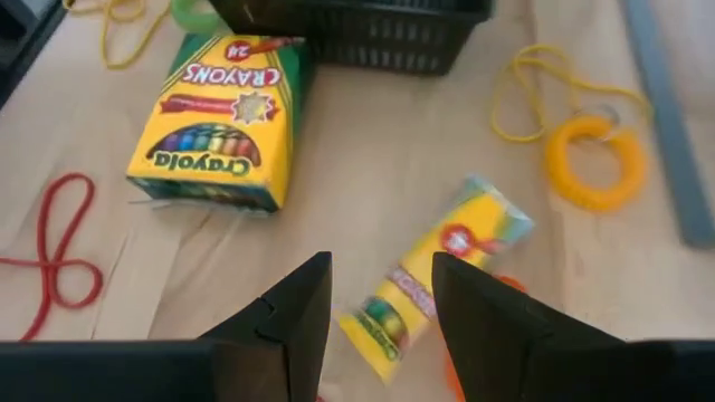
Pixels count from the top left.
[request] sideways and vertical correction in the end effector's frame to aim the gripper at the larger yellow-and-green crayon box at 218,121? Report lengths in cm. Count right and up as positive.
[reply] [-8.0, 3.0]
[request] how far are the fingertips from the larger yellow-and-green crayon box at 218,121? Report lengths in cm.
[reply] 12.6
